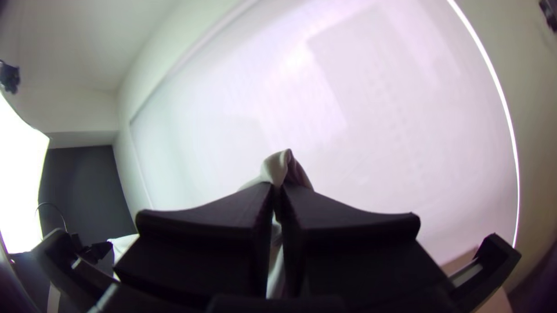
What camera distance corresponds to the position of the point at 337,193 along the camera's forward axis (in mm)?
599

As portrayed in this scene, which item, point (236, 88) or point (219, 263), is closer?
point (219, 263)

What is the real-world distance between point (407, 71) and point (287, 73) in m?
0.41

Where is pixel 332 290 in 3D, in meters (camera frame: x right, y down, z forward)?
(0.010, 0.029, 0.027)

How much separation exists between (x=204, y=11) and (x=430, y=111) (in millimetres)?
1090

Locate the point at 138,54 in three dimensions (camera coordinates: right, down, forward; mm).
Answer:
(-1066, -596, 1171)

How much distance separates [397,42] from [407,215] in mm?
665

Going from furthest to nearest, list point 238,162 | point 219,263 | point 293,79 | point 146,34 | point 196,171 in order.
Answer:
point 146,34 > point 196,171 > point 238,162 > point 293,79 > point 219,263

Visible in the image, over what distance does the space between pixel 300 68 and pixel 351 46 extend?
0.617 ft

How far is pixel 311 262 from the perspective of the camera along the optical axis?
0.118 ft

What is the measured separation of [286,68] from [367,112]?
0.31m

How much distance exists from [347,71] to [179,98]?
2.628ft

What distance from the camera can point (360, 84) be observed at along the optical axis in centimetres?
57.0

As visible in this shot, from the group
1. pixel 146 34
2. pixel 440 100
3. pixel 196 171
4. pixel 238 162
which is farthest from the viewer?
pixel 146 34

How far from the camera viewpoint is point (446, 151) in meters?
0.45

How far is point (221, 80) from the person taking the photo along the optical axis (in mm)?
800

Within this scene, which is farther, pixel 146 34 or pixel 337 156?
pixel 146 34

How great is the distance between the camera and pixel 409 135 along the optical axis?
507mm

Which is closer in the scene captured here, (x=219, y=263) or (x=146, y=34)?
(x=219, y=263)

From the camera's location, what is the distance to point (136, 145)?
1173mm

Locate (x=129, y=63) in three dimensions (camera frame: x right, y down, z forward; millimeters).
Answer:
(-1173, -545, 1185)

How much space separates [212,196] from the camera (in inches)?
32.58

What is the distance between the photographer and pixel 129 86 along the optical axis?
123.6 centimetres
